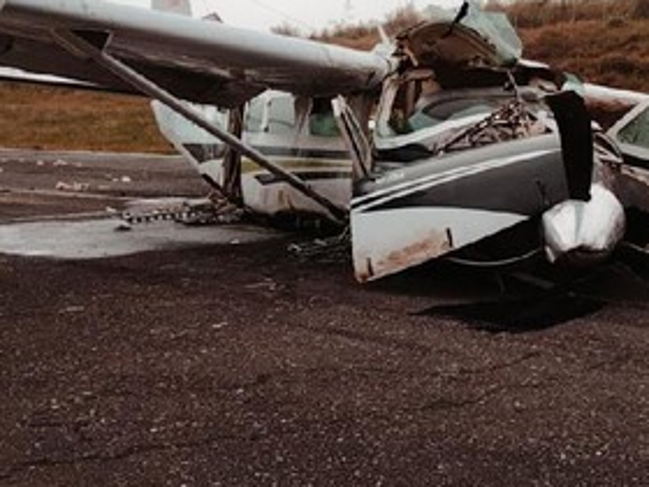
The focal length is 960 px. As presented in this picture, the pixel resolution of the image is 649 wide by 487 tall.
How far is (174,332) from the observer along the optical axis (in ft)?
19.3

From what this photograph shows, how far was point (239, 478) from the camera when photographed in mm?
3457

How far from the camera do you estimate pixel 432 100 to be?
750cm

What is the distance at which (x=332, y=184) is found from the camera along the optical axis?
29.9ft

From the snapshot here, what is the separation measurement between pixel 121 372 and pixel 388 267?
7.51 ft

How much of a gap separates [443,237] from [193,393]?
2.33 meters

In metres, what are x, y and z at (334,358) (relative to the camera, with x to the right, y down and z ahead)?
(0.06, 0.60, 5.07)

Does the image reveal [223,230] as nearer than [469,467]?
No

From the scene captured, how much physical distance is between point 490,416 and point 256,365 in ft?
4.80

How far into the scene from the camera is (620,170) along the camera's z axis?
20.7 ft

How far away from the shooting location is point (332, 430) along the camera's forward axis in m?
3.92

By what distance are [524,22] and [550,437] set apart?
99.0 ft

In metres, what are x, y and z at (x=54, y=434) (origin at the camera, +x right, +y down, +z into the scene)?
(-1.08, 0.77, 4.04)

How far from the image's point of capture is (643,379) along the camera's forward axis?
14.4ft

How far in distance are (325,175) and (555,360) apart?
15.4ft

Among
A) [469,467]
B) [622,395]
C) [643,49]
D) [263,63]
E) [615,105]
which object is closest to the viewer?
[469,467]

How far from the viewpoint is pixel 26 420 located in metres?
4.24

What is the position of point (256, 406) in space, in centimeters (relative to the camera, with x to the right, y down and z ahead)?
(-29, 72, 428)

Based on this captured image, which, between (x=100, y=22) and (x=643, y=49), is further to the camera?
(x=643, y=49)

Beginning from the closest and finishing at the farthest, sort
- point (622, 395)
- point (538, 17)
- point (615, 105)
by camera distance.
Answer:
point (622, 395) → point (615, 105) → point (538, 17)

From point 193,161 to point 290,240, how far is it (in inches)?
101

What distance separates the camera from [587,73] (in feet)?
82.2

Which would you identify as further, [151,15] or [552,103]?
[151,15]
